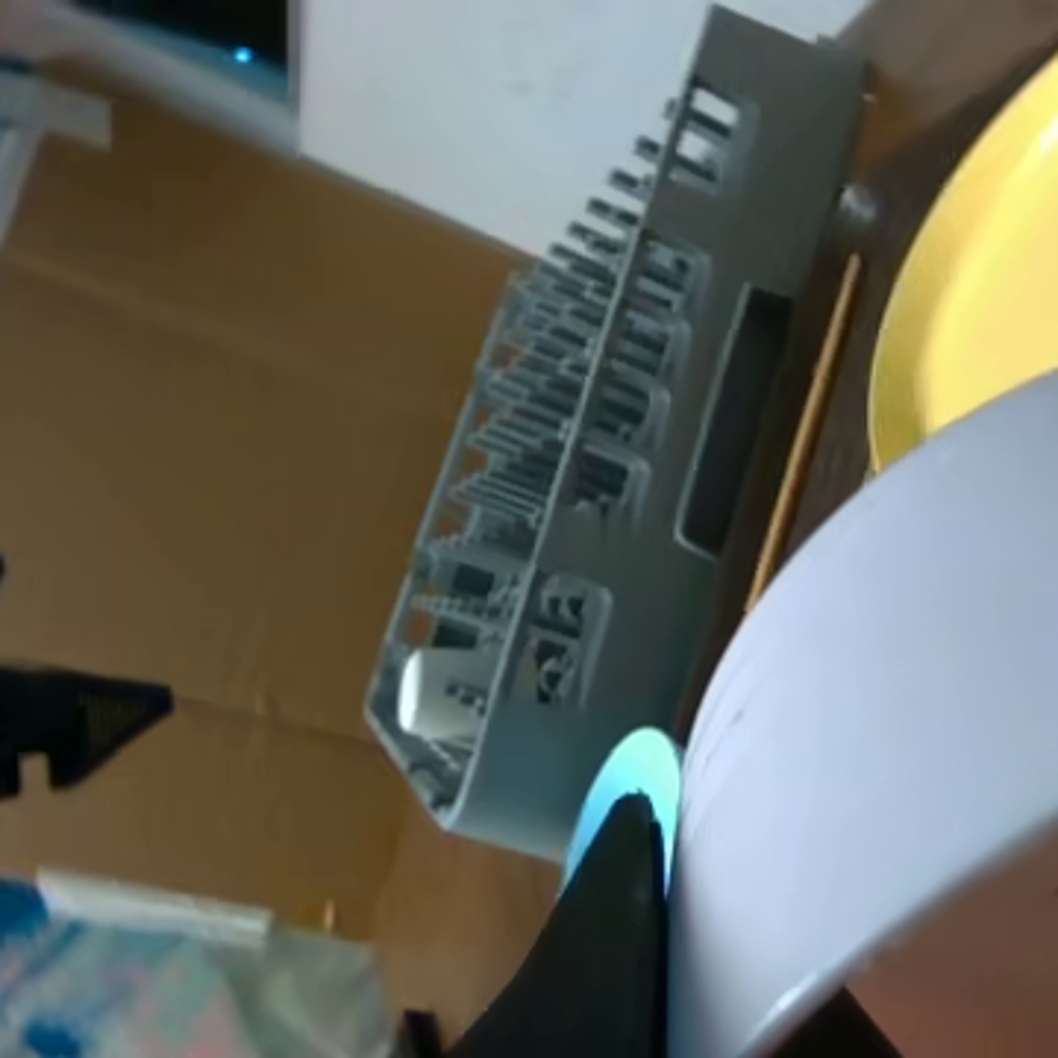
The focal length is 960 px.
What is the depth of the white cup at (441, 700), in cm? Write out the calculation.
Real span ~ 6.0 cm
Endpoints: (434, 739), (452, 650)
Span in pixels = sqrt((452 - 434)**2 + (739 - 650)**2) = 91 px
Depth = focal length * real span / span in pixels = 960 * 6.0 / 91 = 63.3 cm
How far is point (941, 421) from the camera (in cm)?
35.4
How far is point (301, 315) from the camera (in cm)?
106.8
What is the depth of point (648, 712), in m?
0.479
